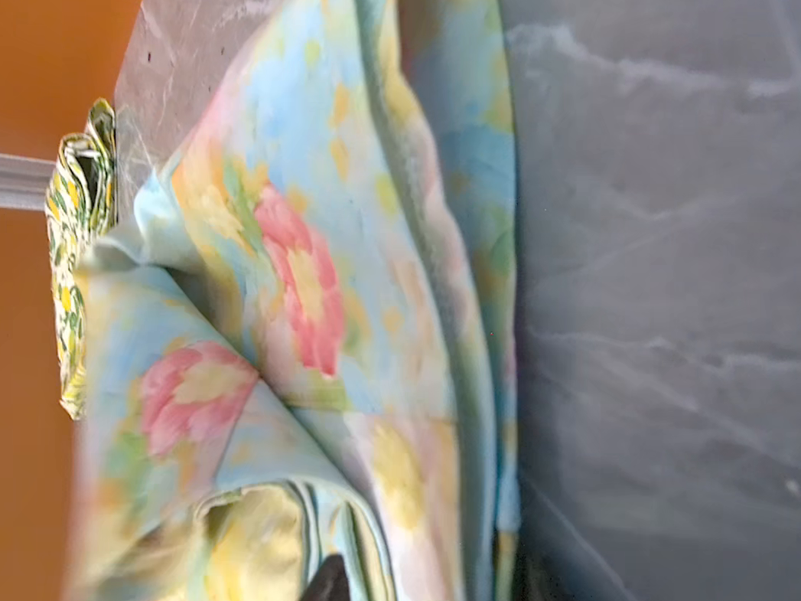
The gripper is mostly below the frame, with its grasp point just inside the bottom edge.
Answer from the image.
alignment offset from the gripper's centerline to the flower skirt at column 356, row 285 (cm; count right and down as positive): -2, -4
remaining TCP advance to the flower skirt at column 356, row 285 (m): 0.04
